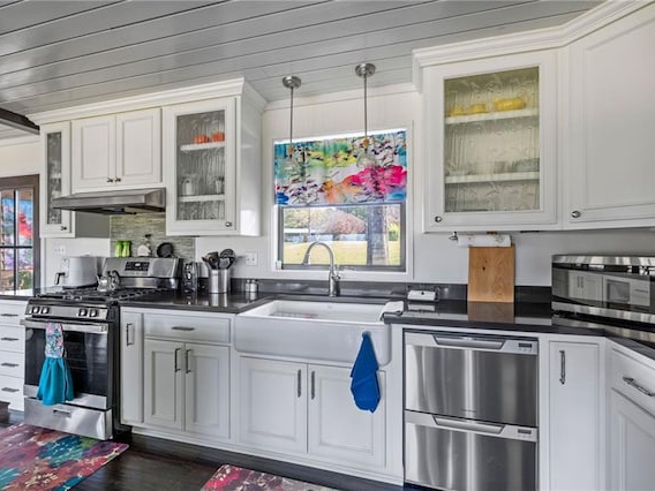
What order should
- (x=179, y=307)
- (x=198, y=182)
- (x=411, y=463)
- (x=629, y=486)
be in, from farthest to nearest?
(x=198, y=182), (x=179, y=307), (x=411, y=463), (x=629, y=486)

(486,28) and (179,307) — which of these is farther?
(179,307)

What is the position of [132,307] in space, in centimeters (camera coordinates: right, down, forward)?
(-126, 40, 223)

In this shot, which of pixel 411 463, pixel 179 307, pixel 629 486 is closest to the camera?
pixel 629 486

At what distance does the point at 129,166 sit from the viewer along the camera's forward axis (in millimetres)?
2626

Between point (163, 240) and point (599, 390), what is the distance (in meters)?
3.03

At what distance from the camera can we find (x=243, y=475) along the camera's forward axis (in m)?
1.92

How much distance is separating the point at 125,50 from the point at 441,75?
71.3 inches

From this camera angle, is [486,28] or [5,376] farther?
[5,376]

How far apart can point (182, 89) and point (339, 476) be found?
269cm

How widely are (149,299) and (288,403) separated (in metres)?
1.19

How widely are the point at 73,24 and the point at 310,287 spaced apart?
202cm

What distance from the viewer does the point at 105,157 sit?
2.70 meters

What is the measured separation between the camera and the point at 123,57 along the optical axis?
2.05 m

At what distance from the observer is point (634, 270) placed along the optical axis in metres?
1.53

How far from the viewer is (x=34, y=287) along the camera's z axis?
136 inches

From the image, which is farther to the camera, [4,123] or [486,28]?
[4,123]

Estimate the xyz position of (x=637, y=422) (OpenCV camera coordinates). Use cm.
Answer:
(117, 67, 129)

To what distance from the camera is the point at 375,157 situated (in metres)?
2.49

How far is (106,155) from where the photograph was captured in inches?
106

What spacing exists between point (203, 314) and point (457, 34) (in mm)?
2115

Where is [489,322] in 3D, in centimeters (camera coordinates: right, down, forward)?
(77, 37, 164)

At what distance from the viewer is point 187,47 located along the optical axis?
6.40 feet
